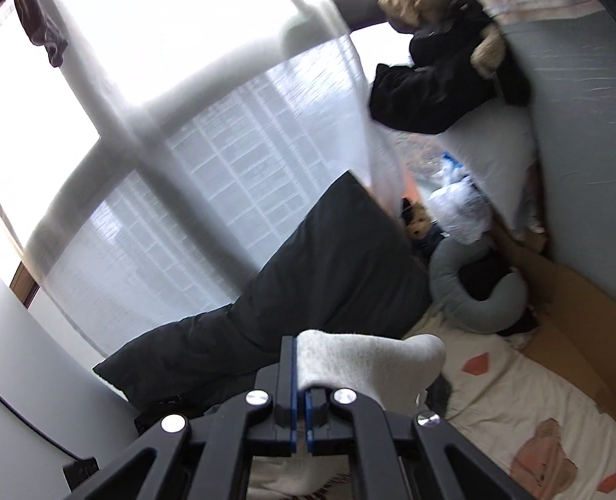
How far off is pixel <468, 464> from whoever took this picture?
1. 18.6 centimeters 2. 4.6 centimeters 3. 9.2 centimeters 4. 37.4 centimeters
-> 2
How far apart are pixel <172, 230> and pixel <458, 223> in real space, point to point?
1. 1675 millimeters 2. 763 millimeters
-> 2
